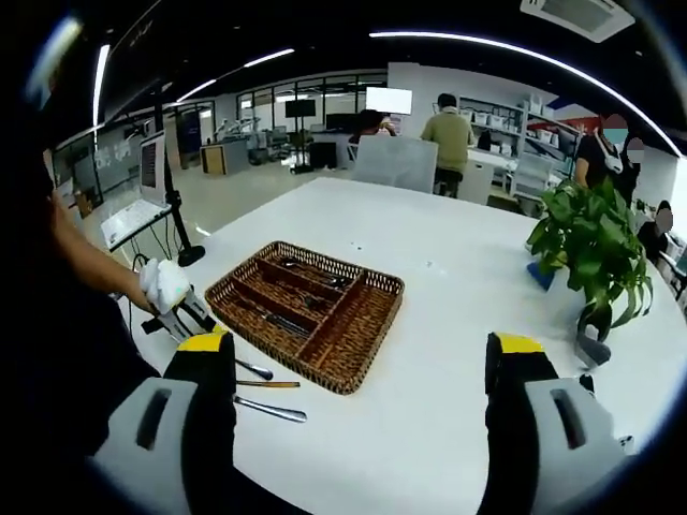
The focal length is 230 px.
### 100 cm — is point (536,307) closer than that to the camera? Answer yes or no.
yes

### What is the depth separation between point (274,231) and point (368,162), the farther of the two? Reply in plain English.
Depth difference is 47.7 cm.

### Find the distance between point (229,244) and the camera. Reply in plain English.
Roughly 64.3 cm from the viewpoint.

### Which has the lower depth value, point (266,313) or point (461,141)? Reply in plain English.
Looks like point (266,313).

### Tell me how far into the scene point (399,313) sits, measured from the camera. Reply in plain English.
43.5 cm, roughly.

